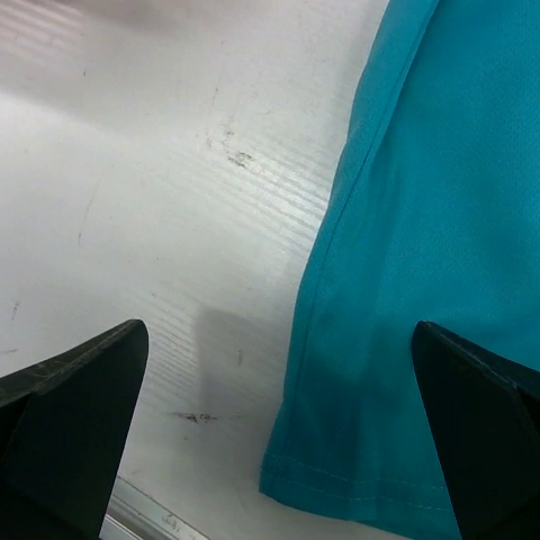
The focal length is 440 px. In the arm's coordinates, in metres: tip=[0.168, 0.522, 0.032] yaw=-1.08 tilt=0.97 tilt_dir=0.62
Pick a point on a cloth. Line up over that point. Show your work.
Cloth: at (483, 216)
Going straight down, the gripper lands at: (283, 322)
Gap right in the picture ~ 0.074 m
Gap up in the picture ~ 0.039 m
Picture right, in the arm's axes = (cos(yaw), sin(yaw)) = (cos(-1.08), sin(-1.08)) = (0.471, -0.882)
Picture up, in the arm's axes = (-sin(yaw), cos(yaw)) = (0.882, 0.471)
Move = gap right * picture right + gap up * picture up = 0.074 * (0.471, -0.882) + 0.039 * (0.882, 0.471) = (0.069, -0.047) m
New position = tip + move = (0.168, 0.522) + (0.069, -0.047) = (0.237, 0.475) m
Length of the move = sqrt(0.069**2 + (-0.047)**2) = 0.083 m
Already lined up (within 0.02 m)? 0.083 >= 0.02, so no
